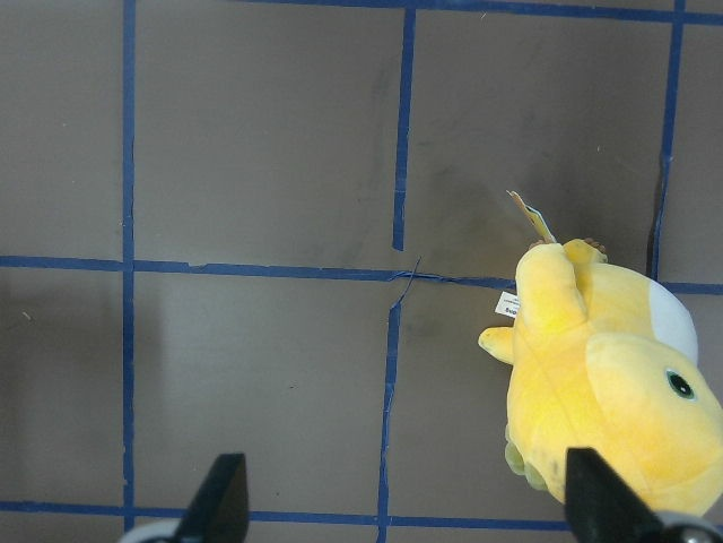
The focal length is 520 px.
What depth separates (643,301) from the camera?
0.340 metres

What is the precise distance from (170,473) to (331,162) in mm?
327

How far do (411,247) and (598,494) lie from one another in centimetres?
35.8

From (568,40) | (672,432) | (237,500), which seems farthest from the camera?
(568,40)

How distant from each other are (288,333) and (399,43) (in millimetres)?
275

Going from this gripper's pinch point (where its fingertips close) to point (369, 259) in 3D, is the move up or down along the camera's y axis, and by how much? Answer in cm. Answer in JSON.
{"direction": "up", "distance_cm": 7.0}

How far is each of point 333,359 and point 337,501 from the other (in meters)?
0.138

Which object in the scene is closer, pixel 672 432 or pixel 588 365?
pixel 672 432

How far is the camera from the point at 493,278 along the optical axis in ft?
1.567

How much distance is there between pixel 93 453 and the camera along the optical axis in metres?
0.491

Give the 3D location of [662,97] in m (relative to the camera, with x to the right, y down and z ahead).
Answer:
(0.266, -0.156, 0.463)

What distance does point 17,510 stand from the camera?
496 millimetres

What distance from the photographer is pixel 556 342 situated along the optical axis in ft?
1.083

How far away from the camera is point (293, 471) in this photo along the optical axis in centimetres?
49.4

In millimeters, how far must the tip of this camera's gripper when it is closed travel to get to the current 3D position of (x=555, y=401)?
184

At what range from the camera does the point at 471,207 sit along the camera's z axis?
1.545 ft

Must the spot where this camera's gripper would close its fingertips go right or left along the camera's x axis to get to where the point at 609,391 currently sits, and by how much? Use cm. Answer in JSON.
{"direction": "right", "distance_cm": 12.4}

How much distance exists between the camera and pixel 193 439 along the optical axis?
0.491m

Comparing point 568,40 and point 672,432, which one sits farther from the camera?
point 568,40

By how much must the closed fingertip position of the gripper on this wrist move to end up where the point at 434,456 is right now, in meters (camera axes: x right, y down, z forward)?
(0.055, 0.114, 0.333)

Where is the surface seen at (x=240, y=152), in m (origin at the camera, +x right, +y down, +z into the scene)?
(-0.109, -0.107, 0.465)

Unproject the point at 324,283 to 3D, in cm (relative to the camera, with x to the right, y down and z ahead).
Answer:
(-3.5, 0.9, 47.7)

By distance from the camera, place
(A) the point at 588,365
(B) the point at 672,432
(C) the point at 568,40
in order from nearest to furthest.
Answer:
(B) the point at 672,432, (A) the point at 588,365, (C) the point at 568,40

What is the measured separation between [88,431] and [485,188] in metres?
0.429

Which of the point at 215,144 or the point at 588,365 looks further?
the point at 215,144

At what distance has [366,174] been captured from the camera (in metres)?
0.468

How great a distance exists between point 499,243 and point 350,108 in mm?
180
